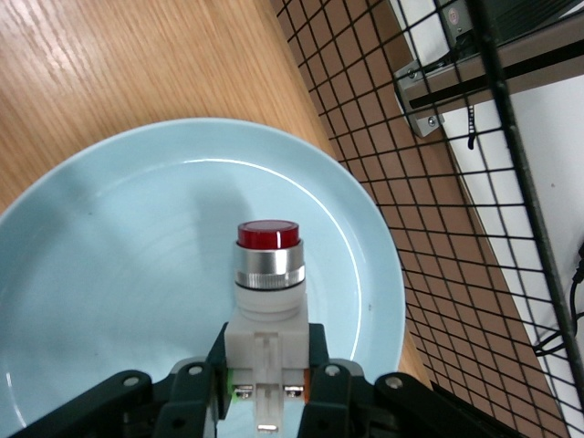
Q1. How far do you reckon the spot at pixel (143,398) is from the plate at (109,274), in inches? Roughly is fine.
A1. 2

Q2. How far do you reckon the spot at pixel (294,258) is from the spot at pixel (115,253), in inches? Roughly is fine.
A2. 3

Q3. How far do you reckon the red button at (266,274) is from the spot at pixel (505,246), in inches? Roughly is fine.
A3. 19

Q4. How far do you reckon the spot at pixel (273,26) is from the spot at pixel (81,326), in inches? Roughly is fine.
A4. 6

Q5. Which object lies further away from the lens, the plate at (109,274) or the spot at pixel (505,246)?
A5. spot at pixel (505,246)

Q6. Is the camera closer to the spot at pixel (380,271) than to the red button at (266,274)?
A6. Nope.

